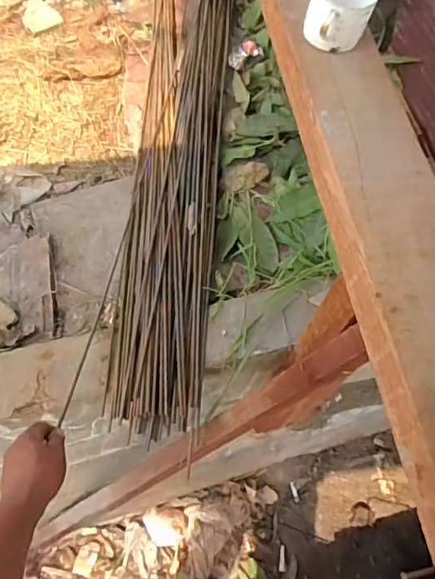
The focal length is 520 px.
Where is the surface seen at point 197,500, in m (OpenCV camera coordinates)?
(-0.065, 0.649, 1.654)

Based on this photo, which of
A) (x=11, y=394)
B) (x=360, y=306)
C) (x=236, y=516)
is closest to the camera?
(x=360, y=306)

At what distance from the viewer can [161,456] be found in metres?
1.028

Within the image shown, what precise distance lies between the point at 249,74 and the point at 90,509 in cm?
105.8

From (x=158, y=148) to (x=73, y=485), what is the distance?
80.4 cm

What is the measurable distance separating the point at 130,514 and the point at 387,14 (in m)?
1.552

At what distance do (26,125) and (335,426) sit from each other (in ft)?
3.565

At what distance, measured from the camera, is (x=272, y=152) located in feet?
3.635

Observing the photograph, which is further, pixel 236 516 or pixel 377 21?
pixel 236 516

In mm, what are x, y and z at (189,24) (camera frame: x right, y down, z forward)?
(-69, -644, 1232)

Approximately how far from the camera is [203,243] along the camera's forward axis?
100.1cm

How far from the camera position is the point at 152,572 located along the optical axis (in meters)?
1.618

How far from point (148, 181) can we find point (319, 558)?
1326mm

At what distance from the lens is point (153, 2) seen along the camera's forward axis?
1292mm

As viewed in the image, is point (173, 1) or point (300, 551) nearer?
point (173, 1)

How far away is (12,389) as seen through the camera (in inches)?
33.92

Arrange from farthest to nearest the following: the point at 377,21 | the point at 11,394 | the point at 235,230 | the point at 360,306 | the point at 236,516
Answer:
the point at 236,516
the point at 377,21
the point at 235,230
the point at 11,394
the point at 360,306

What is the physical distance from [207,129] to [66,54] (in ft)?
1.426

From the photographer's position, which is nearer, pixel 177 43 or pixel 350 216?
pixel 350 216

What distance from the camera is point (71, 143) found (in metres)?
1.163

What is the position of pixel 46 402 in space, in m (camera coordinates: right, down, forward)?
(-0.288, 0.189, 0.875)

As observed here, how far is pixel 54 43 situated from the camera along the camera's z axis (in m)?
1.251

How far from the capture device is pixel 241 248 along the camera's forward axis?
1.015 meters
